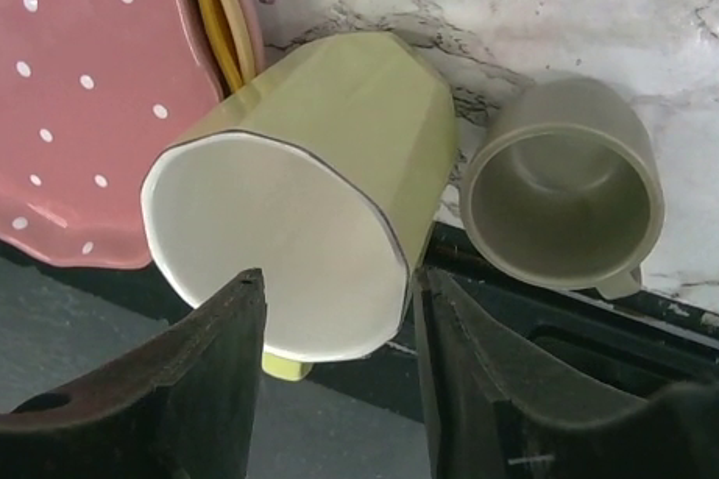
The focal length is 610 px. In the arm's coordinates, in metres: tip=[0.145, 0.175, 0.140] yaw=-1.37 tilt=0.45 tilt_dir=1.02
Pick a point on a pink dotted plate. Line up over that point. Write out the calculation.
Pink dotted plate: at (38, 63)
Going straight down, the gripper lands at: (428, 135)
Error right in the picture ~ -0.164 m
Error up in the picture ~ 0.013 m
Picture right, in the arm's axes = (cos(yaw), sin(yaw)) = (cos(-1.37), sin(-1.37)) = (0.199, -0.980)
Picture up, in the arm's axes = (-sin(yaw), cos(yaw)) = (0.980, 0.199)
Move = error right * picture right + error up * picture up = -0.164 * (0.199, -0.980) + 0.013 * (0.980, 0.199) = (-0.020, 0.163) m
Goal = tip + move = (0.145, 0.175) + (-0.020, 0.163) = (0.125, 0.338) m
Distance to move = sqrt((-0.020)**2 + 0.163**2) = 0.164 m
Lined up to begin with (within 0.02 m)? 0.164 >= 0.02, so no
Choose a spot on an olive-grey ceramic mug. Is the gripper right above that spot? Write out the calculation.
Olive-grey ceramic mug: at (560, 200)
Going straight down, the gripper lands at: (428, 135)
Error right in the picture ~ 0.048 m
Error up in the picture ~ -0.039 m
Picture right, in the arm's axes = (cos(yaw), sin(yaw)) = (cos(-1.37), sin(-1.37)) = (0.199, -0.980)
Picture up, in the arm's axes = (-sin(yaw), cos(yaw)) = (0.980, 0.199)
Move = error right * picture right + error up * picture up = 0.048 * (0.199, -0.980) + (-0.039) * (0.980, 0.199) = (-0.029, -0.055) m
Goal = tip + move = (0.145, 0.175) + (-0.029, -0.055) = (0.116, 0.120) m
Distance to move = sqrt((-0.029)**2 + (-0.055)**2) = 0.062 m
Lined up (within 0.02 m)? 0.062 >= 0.02, so no
